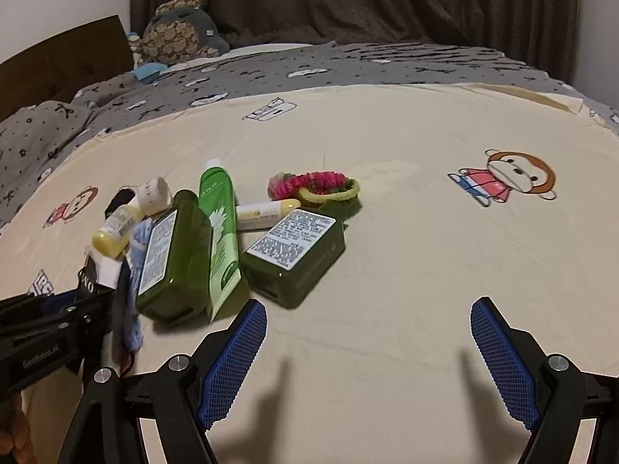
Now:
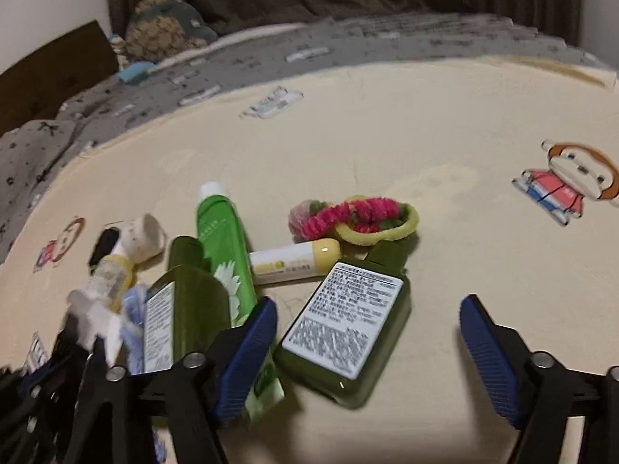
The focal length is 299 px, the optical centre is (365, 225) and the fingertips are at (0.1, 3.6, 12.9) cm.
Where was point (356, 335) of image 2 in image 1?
[296, 246]
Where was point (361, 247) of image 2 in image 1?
[314, 204]
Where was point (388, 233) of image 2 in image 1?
[334, 195]
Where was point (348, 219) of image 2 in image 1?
[308, 184]
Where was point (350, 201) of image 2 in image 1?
[311, 172]
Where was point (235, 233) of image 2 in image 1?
[228, 193]
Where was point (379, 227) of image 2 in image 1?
[330, 192]
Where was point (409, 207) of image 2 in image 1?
[354, 181]
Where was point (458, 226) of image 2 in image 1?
[393, 199]
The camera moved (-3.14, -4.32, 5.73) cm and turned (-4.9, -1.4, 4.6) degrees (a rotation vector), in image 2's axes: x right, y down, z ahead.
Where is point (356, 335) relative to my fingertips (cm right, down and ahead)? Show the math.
Match in image 1: (296, 246)
Lens distortion: small
With the camera's turn undone = (296, 246) rotated by (4.9, 1.4, -4.6) degrees = (305, 226)
Parallax in y = 226 − 335 = -109 px
Pixels from centre = 226 − 225 = 1 px
Depth = (focal length × move down − pixels from centre × move ahead) ÷ parallax = (299 × (-4.32) − 1 × 5.73) ÷ (-109) = (-1291.68 − 5.73) ÷ (-109) = -1297.41 ÷ (-109) = 11.9 cm
Right of the camera ≈ -0.4 cm
Down from the camera ≈ 4.6 cm
Offset = (right, down, depth) − fingertips = (-0.4, 4.6, 11.9) − (0.1, 3.6, 12.9) = (-0.5, 1.0, -1.0) cm
Between the fingers? yes
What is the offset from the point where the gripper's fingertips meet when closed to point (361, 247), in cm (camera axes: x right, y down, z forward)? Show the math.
Match in image 1: (314, 204)
Lens distortion: small
With the camera's turn undone = (314, 204) rotated by (4.9, 1.4, -4.6) degrees = (319, 182)
Parallax in y = 182 − 247 = -65 px
Pixels from centre = 182 − 225 = -43 px
Depth = (focal length × move down − pixels from centre × move ahead) ÷ parallax = (299 × (-4.32) − (-43) × 5.73) ÷ (-65) = (-1291.68 − (-246.39)) ÷ (-65) = -1045.29 ÷ (-65) = 16.1 cm
Right of the camera = (x − centre x) × depth ÷ focal length = (361 − 365) × 16.1 ÷ 299 = -0.2 cm
Down from the camera = (y − centre y) × depth ÷ focal length = (247 − 225) × 16.1 ÷ 299 = 1.2 cm
Offset = (right, down, depth) − fingertips = (-0.2, 1.2, 16.1) − (0.1, 3.6, 12.9) = (-0.3, -2.4, 3.2) cm
Between the fingers? no
